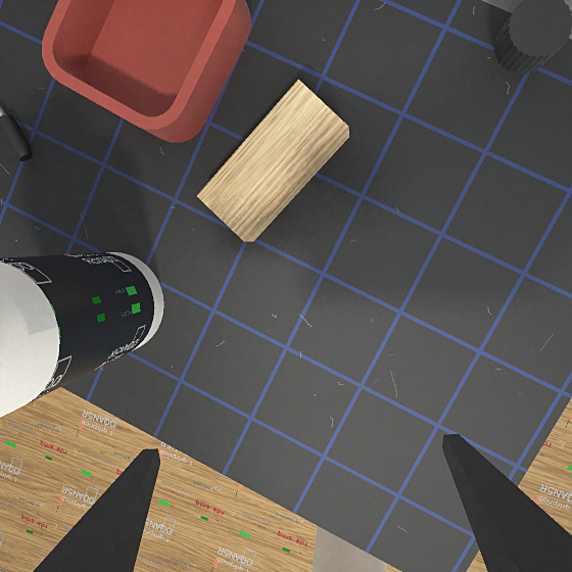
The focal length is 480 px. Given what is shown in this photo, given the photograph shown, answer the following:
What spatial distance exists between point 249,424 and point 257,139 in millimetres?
172

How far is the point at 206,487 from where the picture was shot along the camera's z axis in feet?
4.203

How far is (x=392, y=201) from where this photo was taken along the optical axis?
0.915 ft

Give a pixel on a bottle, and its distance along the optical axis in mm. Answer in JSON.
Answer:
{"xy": [69, 319], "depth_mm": 203}

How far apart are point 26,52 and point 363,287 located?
0.255 metres

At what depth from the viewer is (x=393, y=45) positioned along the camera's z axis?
0.888 ft

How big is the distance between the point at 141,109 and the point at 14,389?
185 millimetres

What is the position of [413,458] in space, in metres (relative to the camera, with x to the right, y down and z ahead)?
(0.077, 0.104, 0.292)

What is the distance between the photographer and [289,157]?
25.9 centimetres

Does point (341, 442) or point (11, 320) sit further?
point (341, 442)

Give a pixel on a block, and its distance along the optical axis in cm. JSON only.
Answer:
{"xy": [275, 162], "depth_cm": 26.0}

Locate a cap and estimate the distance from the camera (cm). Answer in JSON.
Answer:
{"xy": [532, 35], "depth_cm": 23.8}

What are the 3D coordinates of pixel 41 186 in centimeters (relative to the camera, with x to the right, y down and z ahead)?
(-15.6, -6.4, 30.7)

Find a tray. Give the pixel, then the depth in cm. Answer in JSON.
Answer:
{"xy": [148, 57], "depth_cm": 28.7}

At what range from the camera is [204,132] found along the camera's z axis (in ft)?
0.950

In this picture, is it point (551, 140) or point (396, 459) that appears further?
point (396, 459)

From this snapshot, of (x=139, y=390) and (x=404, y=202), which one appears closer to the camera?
(x=404, y=202)

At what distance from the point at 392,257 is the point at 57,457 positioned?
53.21 inches

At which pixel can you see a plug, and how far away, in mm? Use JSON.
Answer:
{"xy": [14, 137], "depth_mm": 294}

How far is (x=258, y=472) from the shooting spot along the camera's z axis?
30.6 centimetres

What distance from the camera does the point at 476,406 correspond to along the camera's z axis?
0.930ft

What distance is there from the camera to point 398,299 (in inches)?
11.17
